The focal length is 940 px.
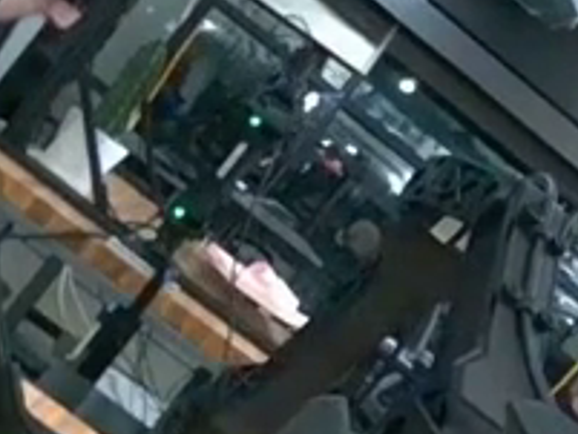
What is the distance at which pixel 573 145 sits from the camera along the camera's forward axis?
4471 mm

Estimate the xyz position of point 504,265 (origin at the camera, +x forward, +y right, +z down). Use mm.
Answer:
(456, 107, 24)

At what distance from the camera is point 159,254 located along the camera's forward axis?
185.1 cm

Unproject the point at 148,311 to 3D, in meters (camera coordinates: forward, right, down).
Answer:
(1.767, -0.259, 0.178)

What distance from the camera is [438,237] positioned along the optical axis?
1.867ft

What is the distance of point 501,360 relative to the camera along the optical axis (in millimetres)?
412

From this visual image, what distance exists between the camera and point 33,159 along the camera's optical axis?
195.6 cm

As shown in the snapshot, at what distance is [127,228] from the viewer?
1903 millimetres

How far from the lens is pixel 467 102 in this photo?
4490mm

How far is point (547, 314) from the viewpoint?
0.450 meters

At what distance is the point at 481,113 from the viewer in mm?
4489

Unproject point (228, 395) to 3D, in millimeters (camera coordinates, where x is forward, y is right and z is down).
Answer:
(711, -45, 136)
